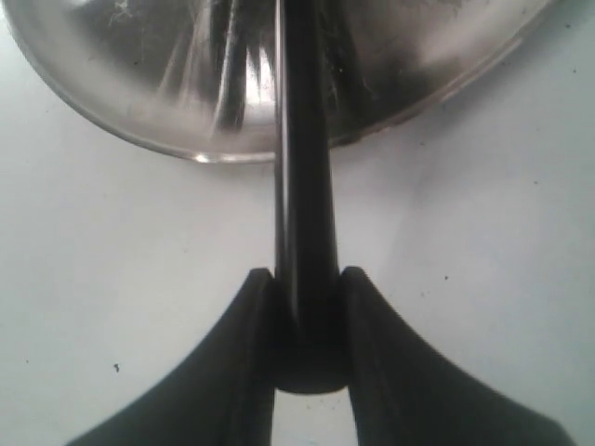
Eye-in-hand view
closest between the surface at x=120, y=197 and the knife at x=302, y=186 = The knife at x=302, y=186.
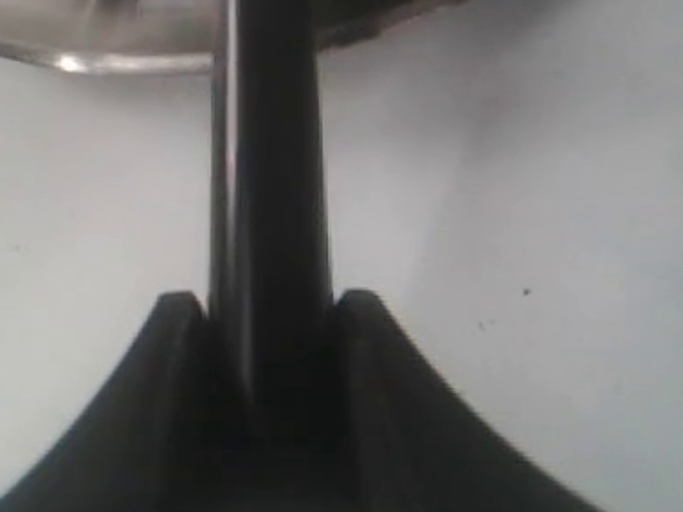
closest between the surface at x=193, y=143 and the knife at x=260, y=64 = The knife at x=260, y=64.
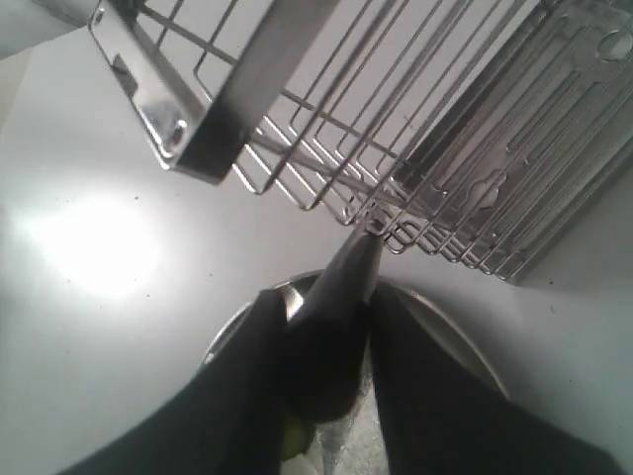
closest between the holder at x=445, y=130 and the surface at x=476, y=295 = The surface at x=476, y=295.
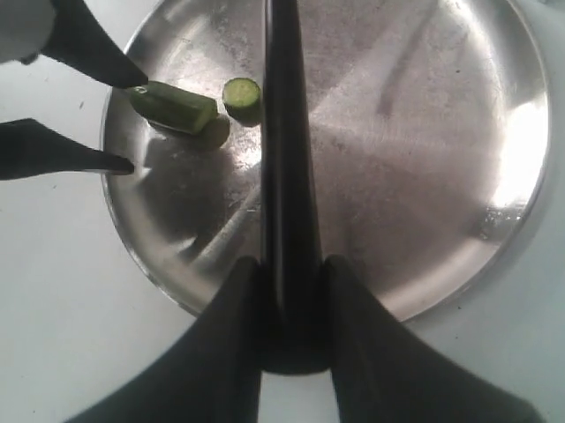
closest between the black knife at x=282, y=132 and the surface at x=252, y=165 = The black knife at x=282, y=132.
